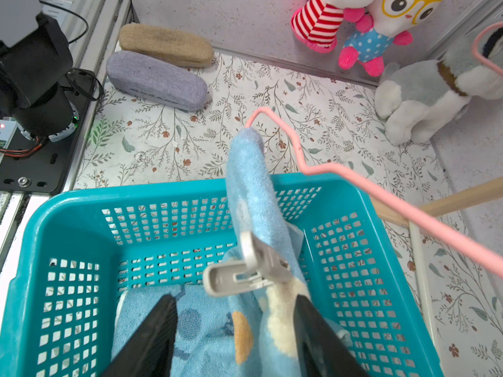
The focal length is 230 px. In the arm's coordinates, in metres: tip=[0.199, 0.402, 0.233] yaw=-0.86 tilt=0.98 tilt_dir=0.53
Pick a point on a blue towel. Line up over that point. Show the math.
Blue towel: pixel (215, 331)
Where the gripper would land: (193, 310)
Offset right in the image ≈ 0.022 m
Offset up in the image ≈ -0.018 m
Image right, in the arm's axes = (cos(yaw), sin(yaw)) = (cos(-0.86), sin(-0.86)) = (0.652, -0.758)
Image up, in the arm's axes = (-sin(yaw), cos(yaw)) = (0.758, 0.652)
Move = offset right × image right + offset up × image up = 0.022 × (0.652, -0.758) + (-0.018) × (0.758, 0.652) = (0.001, -0.028) m
Goal = tip + move = (0.199, 0.402) + (0.001, -0.028) = (0.200, 0.374) m
Distance to move = √(0.001² + (-0.028)²) = 0.028 m
Lined up before moving (within 0.02 m)? 0.028 ≥ 0.02, so no
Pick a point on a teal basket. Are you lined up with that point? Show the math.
Teal basket: pixel (111, 240)
Where the gripper would land: (193, 310)
Offset right in the image ≈ -0.099 m
Offset up in the image ≈ 0.066 m
Image right, in the arm's axes = (cos(yaw), sin(yaw)) = (cos(-0.86), sin(-0.86)) = (0.652, -0.758)
Image up, in the arm's axes = (-sin(yaw), cos(yaw)) = (0.758, 0.652)
Move = offset right × image right + offset up × image up = -0.099 × (0.652, -0.758) + 0.066 × (0.758, 0.652) = (-0.015, 0.118) m
Goal = tip + move = (0.199, 0.402) + (-0.015, 0.118) = (0.184, 0.520) m
Distance to move = √((-0.015)² + 0.118²) = 0.119 m
Lined up (within 0.02 m)? 0.119 ≥ 0.02, so no
